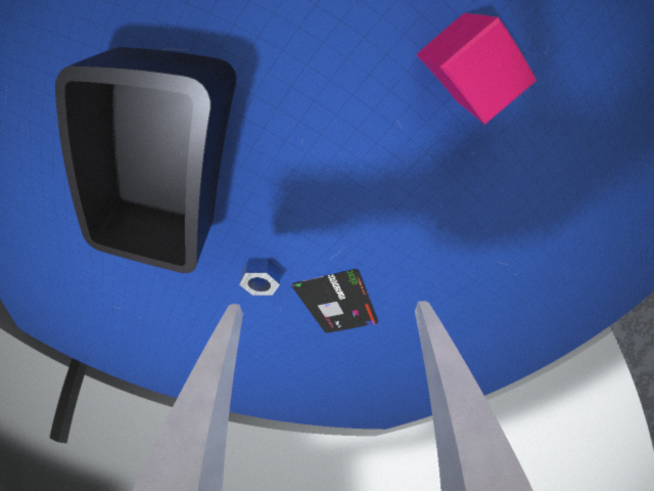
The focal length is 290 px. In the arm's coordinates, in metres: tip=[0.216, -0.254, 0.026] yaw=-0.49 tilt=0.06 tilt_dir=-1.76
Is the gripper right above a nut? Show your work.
Nut: at (263, 271)
Spot straight below the gripper: (326, 231)
Error right in the image ≈ -0.043 m
Error up in the image ≈ -0.024 m
Image right, in the arm's axes = (cos(yaw), sin(yaw)) = (cos(-0.49), sin(-0.49)) = (0.882, -0.471)
Image up, in the arm's axes = (-sin(yaw), cos(yaw)) = (0.471, 0.882)
Move = error right · image right + error up · image up = -0.043 · (0.882, -0.471) + (-0.024) · (0.471, 0.882) = (-0.049, -0.001) m
New position = tip + move = (0.216, -0.254) + (-0.049, -0.001) = (0.167, -0.255) m
Distance to move = √((-0.049)² + (-0.001)²) = 0.049 m
Lined up (within 0.02 m)? 0.049 ≥ 0.02, so no
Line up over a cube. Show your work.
Cube: at (478, 64)
Spot straight below the gripper: (326, 231)
Error right in the image ≈ 0.058 m
Error up in the image ≈ 0.112 m
Image right, in the arm's axes = (cos(yaw), sin(yaw)) = (cos(-0.49), sin(-0.49)) = (0.882, -0.471)
Image up, in the arm's axes = (-sin(yaw), cos(yaw)) = (0.471, 0.882)
Move = error right · image right + error up · image up = 0.058 · (0.882, -0.471) + 0.112 · (0.471, 0.882) = (0.104, 0.071) m
New position = tip + move = (0.216, -0.254) + (0.104, 0.071) = (0.320, -0.183) m
Distance to move = √(0.104² + 0.071²) = 0.126 m
Lined up to begin with (within 0.02 m)? 0.126 ≥ 0.02, so no
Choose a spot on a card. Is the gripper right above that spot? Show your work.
Card: at (337, 301)
Spot straight below the gripper: (326, 231)
Error right in the image ≈ 0.009 m
Error up in the image ≈ -0.078 m
Image right, in the arm's axes = (cos(yaw), sin(yaw)) = (cos(-0.49), sin(-0.49)) = (0.882, -0.471)
Image up, in the arm's axes = (-sin(yaw), cos(yaw)) = (0.471, 0.882)
Move = error right · image right + error up · image up = 0.009 · (0.882, -0.471) + (-0.078) · (0.471, 0.882) = (-0.029, -0.073) m
New position = tip + move = (0.216, -0.254) + (-0.029, -0.073) = (0.187, -0.327) m
Distance to move = √((-0.029)² + (-0.073)²) = 0.079 m
Lined up (within 0.02 m)? 0.079 ≥ 0.02, so no
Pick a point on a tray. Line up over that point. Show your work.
Tray: at (145, 150)
Spot straight below the gripper: (326, 231)
Error right in the image ≈ -0.100 m
Error up in the image ≈ 0.068 m
Image right, in the arm's axes = (cos(yaw), sin(yaw)) = (cos(-0.49), sin(-0.49)) = (0.882, -0.471)
Image up, in the arm's axes = (-sin(yaw), cos(yaw)) = (0.471, 0.882)
Move = error right · image right + error up · image up = -0.100 · (0.882, -0.471) + 0.068 · (0.471, 0.882) = (-0.056, 0.107) m
New position = tip + move = (0.216, -0.254) + (-0.056, 0.107) = (0.160, -0.147) m
Distance to move = √((-0.056)² + 0.107²) = 0.121 m
Lined up to begin with (within 0.02 m)? 0.121 ≥ 0.02, so no
